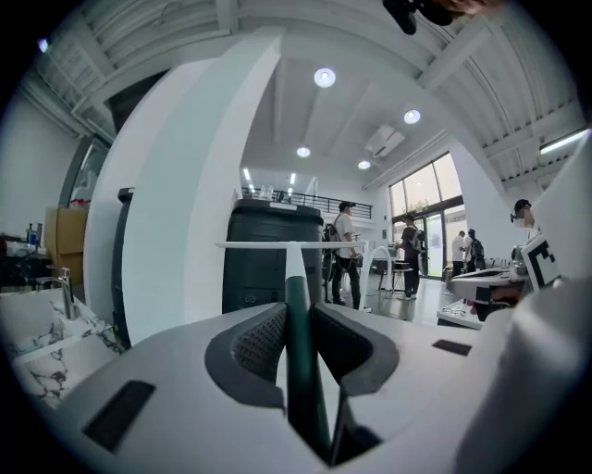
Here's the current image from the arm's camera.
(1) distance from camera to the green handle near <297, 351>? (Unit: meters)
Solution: The green handle near <297, 351> sits about 0.085 m away.
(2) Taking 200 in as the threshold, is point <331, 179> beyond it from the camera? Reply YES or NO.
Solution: YES
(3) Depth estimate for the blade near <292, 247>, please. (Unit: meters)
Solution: I'd estimate 0.174 m.
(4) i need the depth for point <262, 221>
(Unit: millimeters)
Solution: 675 mm from the camera.
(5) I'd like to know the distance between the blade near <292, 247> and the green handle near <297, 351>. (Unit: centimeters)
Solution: About 11.3 cm.
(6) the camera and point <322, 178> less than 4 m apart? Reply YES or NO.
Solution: NO
